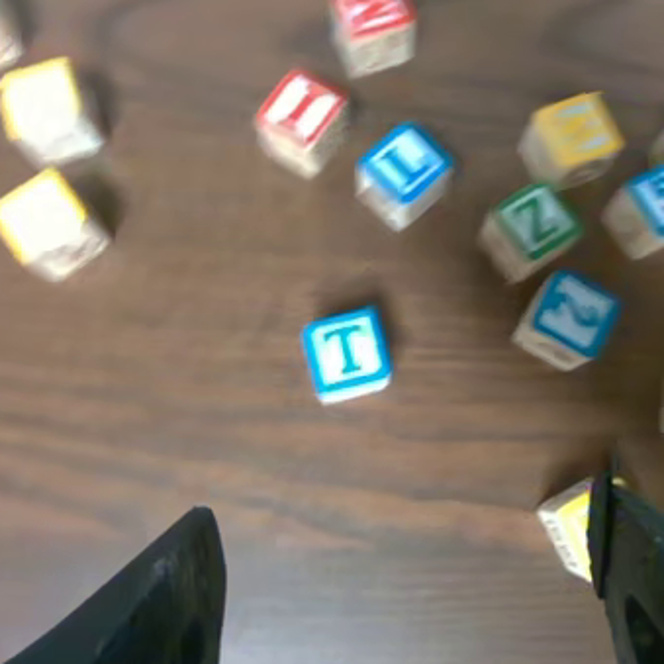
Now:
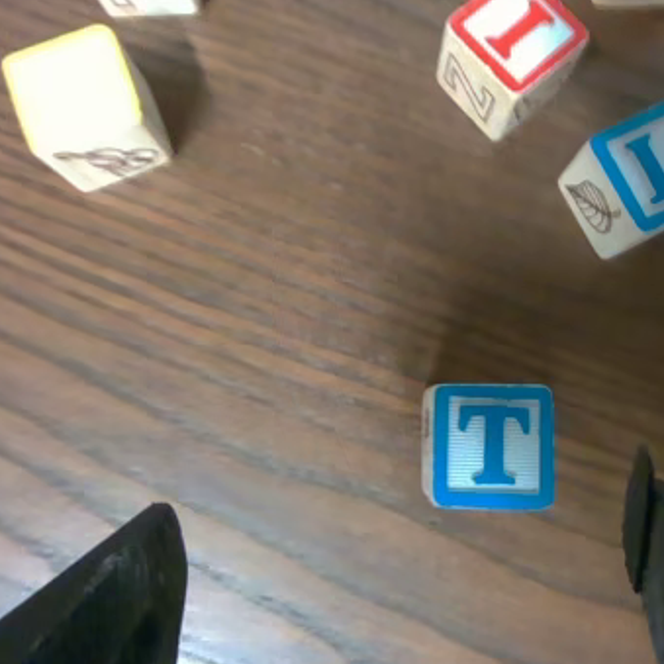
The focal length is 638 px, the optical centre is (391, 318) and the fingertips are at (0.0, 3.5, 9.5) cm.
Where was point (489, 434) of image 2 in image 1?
[342, 344]
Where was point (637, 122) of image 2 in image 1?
[386, 142]
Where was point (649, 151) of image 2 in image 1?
[397, 156]
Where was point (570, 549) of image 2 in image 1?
[427, 412]
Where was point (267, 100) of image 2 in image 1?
[162, 189]
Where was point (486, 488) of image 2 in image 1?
[348, 378]
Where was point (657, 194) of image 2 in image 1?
[408, 179]
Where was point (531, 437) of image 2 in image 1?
[369, 339]
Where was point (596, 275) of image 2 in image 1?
[402, 242]
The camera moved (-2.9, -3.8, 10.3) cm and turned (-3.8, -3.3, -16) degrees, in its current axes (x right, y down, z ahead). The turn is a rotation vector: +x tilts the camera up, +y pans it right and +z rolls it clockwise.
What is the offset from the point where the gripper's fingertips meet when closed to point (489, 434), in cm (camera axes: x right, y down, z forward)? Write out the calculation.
Match in image 1: (342, 344)
Lens distortion: small
Without the rotation = (342, 344) rotated by (3.8, 3.3, 16) degrees = (379, 293)
Disparity in y = 293 - 434 = -141 px
Pixels from centre = 293 - 318 = -25 px
Depth = (focal length * move down - pixels from centre * move ahead) / disparity = (638 * (-3.8) - (-25) * 10.3) / (-141) = (-2424.4 - (-257.5)) / (-141) = -2166.9 / (-141) = 15.4 cm
Right of the camera = (x - centre x) * depth / focal length = (489 - 391) * 15.4 / 638 = 2.4 cm
Down from the camera = (y - centre y) * depth / focal length = (434 - 318) * 15.4 / 638 = 2.8 cm
Offset = (right, down, depth) - fingertips = (2.4, 2.8, 15.4) - (0.0, 3.5, 9.5) = (2.4, -0.7, 5.9) cm
If I closed now, would that point be between the fingertips? no
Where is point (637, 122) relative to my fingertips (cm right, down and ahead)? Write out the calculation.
Match in image 1: (386, 142)
Lens distortion: small
Without the rotation = (386, 142) rotated by (3.8, 3.3, 16) degrees = (478, 106)
Disparity in x = 478 - 637 = -159 px
Pixels from centre = 478 - 391 = 87 px
Depth = (focal length * move right - pixels from centre * move ahead) / disparity = (638 * (-2.9) - 87 * 10.3) / (-159) = (-1850.2 - 896.1) / (-159) = -2746.3 / (-159) = 17.3 cm
Right of the camera = (x - centre x) * depth / focal length = (637 - 391) * 17.3 / 638 = 6.7 cm
Down from the camera = (y - centre y) * depth / focal length = (122 - 318) * 17.3 / 638 = -5.3 cm
Offset = (right, down, depth) - fingertips = (6.7, -5.3, 17.3) - (0.0, 3.5, 9.5) = (6.7, -8.8, 7.8) cm
If I closed now, would that point be between the fingertips? no
